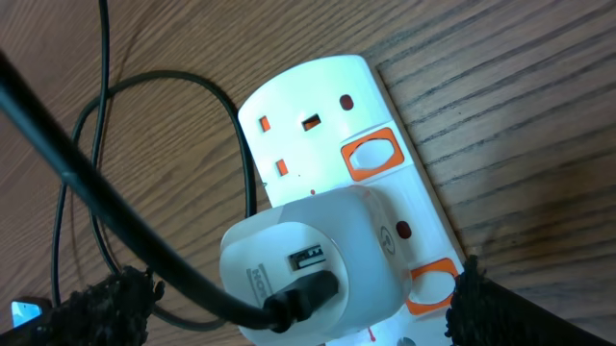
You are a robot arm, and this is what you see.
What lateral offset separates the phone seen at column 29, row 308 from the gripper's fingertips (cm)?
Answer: left: 28.2 cm
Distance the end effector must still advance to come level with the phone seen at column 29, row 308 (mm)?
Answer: about 155 mm
